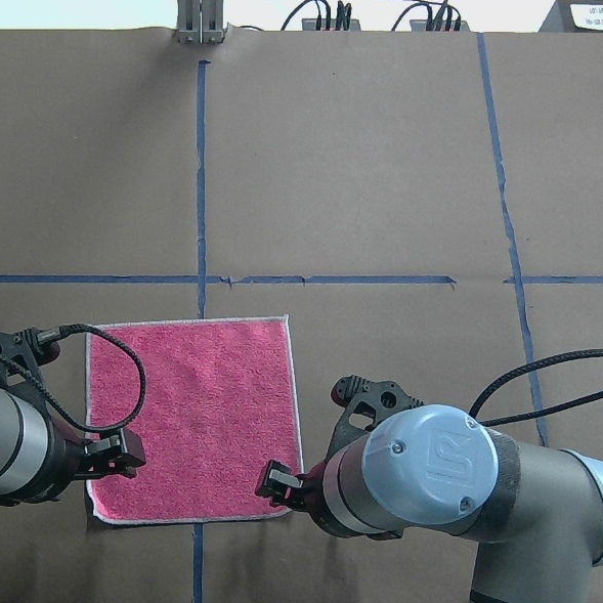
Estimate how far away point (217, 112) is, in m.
0.986
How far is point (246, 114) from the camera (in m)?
0.987
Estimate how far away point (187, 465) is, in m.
0.812
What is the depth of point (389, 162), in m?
0.969
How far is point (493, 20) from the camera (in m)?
1.196
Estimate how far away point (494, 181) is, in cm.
94.8
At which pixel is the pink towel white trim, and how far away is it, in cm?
(219, 404), 83.7 cm
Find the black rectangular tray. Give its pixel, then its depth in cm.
(566, 15), 110.8 cm
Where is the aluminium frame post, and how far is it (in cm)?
(200, 20), 99.1 cm
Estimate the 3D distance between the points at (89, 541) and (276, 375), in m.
0.286
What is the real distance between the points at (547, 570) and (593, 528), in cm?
4.4
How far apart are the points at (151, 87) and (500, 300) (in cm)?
55.5
